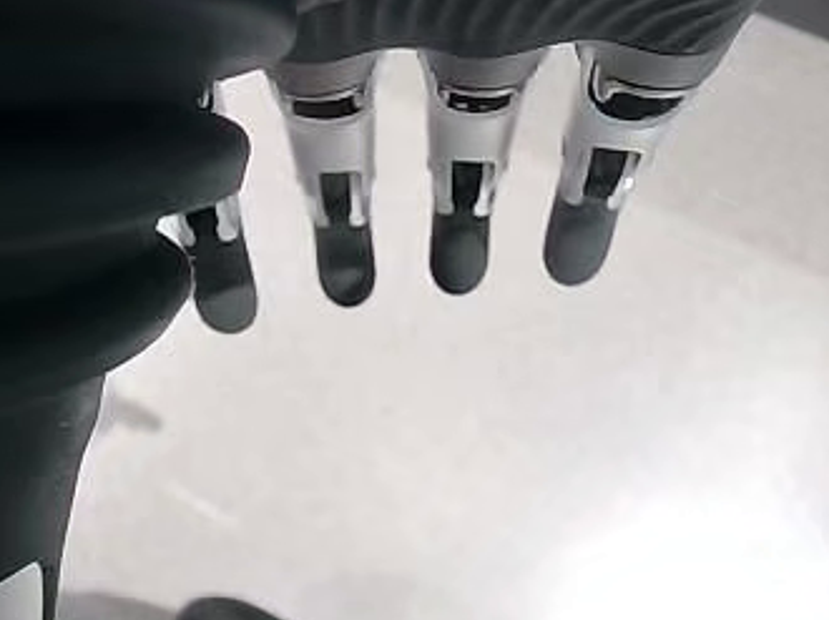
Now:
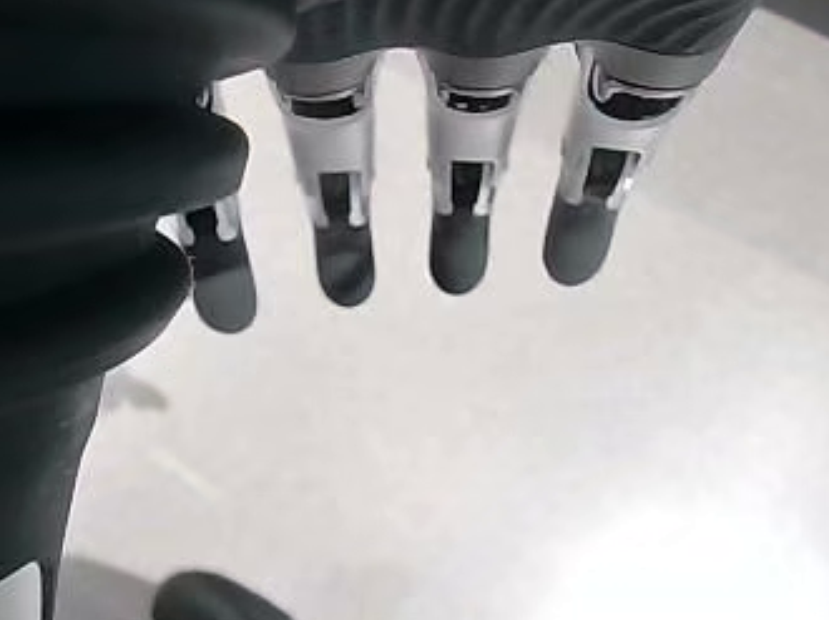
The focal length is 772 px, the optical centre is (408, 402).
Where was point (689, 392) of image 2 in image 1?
[692, 391]
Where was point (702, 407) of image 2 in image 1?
[705, 405]
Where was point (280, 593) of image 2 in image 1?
[298, 614]
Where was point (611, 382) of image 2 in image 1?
[614, 385]
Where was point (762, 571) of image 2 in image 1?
[775, 563]
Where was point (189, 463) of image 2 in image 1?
[200, 489]
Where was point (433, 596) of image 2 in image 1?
[451, 607]
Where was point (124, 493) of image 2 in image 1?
[137, 523]
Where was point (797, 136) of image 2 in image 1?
[782, 132]
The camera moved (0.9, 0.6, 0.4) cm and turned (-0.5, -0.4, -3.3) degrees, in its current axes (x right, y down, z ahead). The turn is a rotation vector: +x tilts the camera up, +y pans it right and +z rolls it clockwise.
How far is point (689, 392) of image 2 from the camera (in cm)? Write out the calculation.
In image 1: (692, 391)
Lens distortion: small
With the camera's turn undone = (692, 391) rotated by (0.5, 0.4, 3.3) degrees = (699, 401)
Parallax in x = 699 - 689 = 10 px
Pixels from centre = 699 - 408 = 291 px
Depth = (focal length · move right - pixels from centre · move ahead) / parallax = (772 · 0.9 - 291 · 0.4) / 10 = (694.8 - 116.4) / 10 = 578.4 / 10 = 57.8 cm
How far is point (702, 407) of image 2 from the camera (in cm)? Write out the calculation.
In image 1: (705, 405)
Lens distortion: small
With the camera's turn undone = (705, 405) rotated by (0.5, 0.4, 3.3) degrees = (711, 416)
Parallax in x = 711 - 702 = 9 px, too small to triangulate
Depth ≈ 58.4 cm
